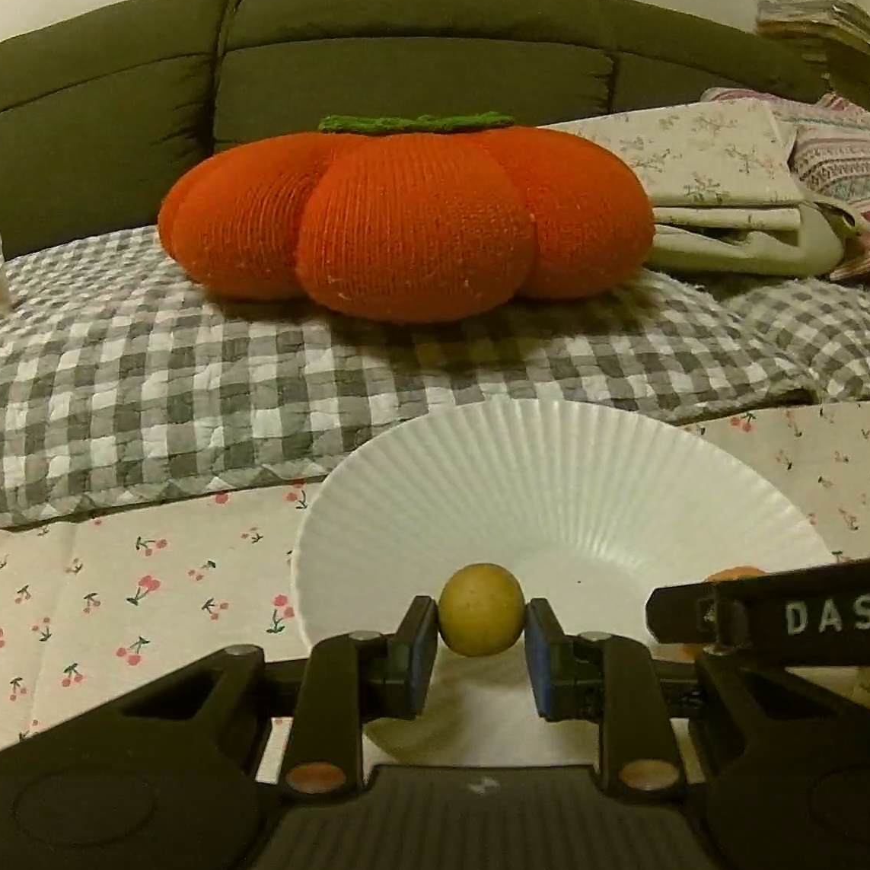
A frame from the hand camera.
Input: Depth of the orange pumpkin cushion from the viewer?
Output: 254 mm
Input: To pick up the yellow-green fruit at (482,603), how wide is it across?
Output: 21 mm
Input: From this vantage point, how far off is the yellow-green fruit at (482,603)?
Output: 139 mm
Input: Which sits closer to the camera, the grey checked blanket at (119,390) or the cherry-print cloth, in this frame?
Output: the cherry-print cloth
